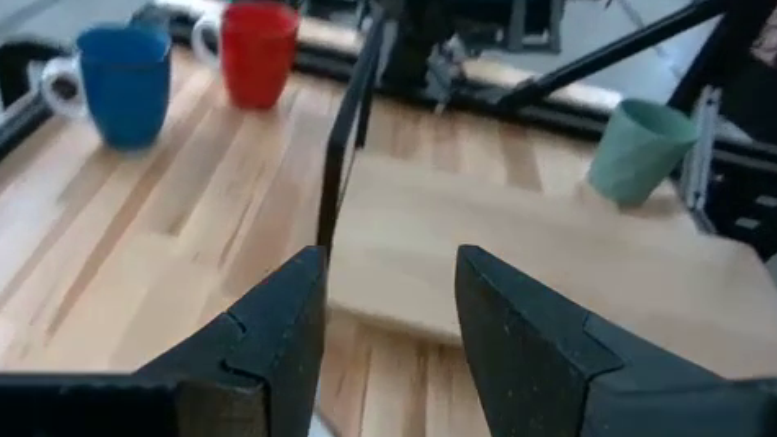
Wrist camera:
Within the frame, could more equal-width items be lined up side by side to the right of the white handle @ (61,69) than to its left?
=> Yes.
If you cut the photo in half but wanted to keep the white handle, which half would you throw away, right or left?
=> Right.
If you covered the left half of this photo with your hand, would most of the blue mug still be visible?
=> No.
